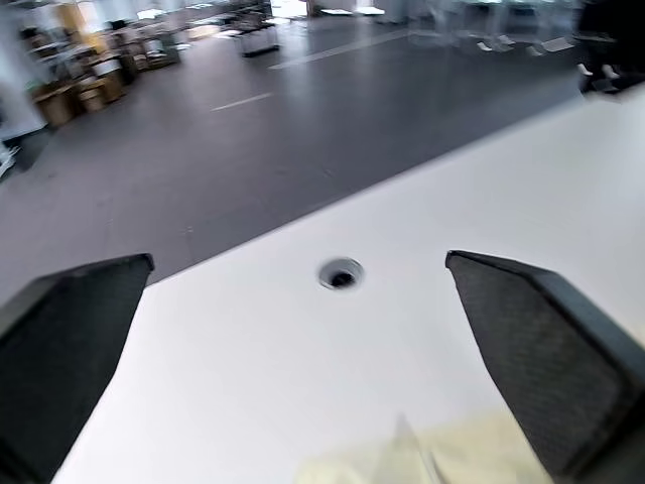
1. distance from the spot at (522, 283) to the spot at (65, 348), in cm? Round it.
9 cm
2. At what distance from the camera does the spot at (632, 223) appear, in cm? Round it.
40 cm
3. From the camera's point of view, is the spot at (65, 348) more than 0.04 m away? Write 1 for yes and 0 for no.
1
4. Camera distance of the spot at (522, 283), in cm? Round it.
6 cm
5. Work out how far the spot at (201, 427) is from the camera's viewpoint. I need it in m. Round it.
0.29 m
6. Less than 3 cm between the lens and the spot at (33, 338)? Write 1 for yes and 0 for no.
0
